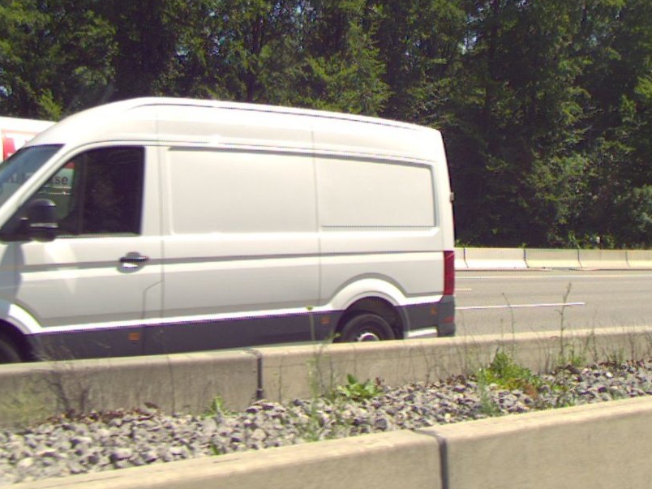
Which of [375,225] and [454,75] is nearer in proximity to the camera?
[375,225]

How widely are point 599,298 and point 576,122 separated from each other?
65.7m

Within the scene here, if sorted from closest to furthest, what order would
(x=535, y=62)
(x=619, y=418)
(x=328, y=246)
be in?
(x=619, y=418), (x=328, y=246), (x=535, y=62)

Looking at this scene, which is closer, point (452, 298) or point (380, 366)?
point (380, 366)

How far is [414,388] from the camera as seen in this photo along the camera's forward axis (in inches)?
169

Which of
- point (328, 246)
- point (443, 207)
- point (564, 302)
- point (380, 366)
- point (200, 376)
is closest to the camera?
point (200, 376)

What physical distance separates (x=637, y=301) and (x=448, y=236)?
1074 cm

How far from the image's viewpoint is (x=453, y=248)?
845cm

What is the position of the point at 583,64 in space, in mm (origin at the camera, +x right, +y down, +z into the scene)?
(24270, -16525, 78427)

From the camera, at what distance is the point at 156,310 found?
652 centimetres

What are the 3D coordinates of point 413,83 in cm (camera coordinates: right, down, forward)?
(836, -1505, 7853)

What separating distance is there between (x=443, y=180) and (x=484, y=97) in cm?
5754

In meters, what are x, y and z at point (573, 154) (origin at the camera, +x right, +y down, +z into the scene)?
(19.92, -7.03, 66.97)

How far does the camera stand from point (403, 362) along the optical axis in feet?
15.7

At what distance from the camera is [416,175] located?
8.19 meters

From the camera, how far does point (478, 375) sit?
4685 mm

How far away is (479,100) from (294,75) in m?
15.3

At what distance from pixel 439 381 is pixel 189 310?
8.99ft

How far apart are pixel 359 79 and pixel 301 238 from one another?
5947 cm

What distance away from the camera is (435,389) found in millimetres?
4249

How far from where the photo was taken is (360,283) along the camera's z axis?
7.73 m

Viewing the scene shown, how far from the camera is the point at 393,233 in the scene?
7970 millimetres

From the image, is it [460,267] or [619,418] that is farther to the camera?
[460,267]
